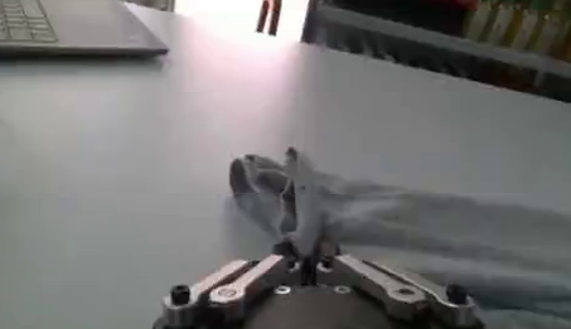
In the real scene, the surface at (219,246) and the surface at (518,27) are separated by 1374 millimetres, point to point.
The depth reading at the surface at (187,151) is 292 millimetres.
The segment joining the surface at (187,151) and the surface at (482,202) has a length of 217 millimetres.
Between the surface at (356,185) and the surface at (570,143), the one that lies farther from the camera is the surface at (570,143).
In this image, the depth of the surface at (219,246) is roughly 219 millimetres.
